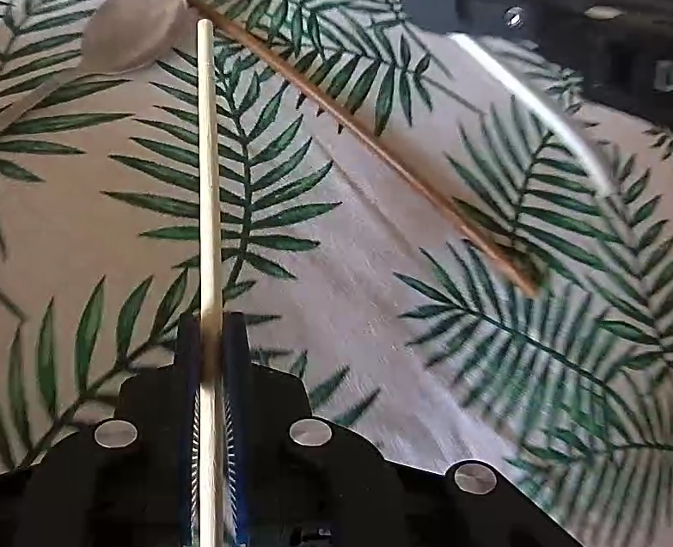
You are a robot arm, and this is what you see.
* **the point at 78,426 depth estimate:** 136 mm
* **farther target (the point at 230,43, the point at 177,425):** The point at 230,43
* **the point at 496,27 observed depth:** 126 mm
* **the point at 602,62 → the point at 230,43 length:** 166 mm
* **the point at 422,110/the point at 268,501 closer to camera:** The point at 268,501
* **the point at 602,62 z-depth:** 89 mm
